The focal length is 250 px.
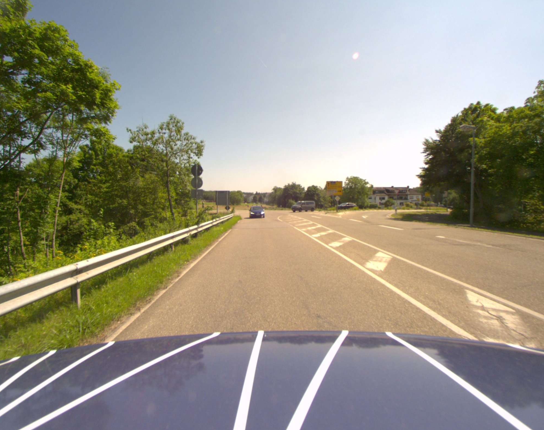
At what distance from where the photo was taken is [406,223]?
20.0 meters

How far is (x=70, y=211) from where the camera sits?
101ft

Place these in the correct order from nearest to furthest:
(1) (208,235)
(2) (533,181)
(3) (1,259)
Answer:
(3) (1,259), (1) (208,235), (2) (533,181)

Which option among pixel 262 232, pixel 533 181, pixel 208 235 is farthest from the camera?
pixel 533 181

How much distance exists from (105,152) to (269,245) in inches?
1369

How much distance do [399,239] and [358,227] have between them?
5.89 metres

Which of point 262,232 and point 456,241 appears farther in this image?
point 262,232

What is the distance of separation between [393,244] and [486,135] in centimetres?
1804

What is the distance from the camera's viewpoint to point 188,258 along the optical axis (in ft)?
24.1

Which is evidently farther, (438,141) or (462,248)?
(438,141)

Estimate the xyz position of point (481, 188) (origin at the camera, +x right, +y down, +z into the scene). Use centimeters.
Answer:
(2288, -296, 2839)

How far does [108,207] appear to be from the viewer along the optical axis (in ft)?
61.6

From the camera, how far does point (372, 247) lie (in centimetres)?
923

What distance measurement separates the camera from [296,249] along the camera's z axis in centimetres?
922

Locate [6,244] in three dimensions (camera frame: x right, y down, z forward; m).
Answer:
(-10.21, 1.15, 9.14)

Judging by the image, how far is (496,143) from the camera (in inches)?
708

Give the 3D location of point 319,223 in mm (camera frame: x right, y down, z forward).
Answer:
(3699, 664, 20180)

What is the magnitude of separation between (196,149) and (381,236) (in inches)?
589

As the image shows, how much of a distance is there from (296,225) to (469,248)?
10755 mm

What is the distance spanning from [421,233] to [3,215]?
17803mm

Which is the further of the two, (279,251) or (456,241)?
(456,241)

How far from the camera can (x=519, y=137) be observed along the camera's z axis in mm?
19928

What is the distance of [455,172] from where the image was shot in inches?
1000
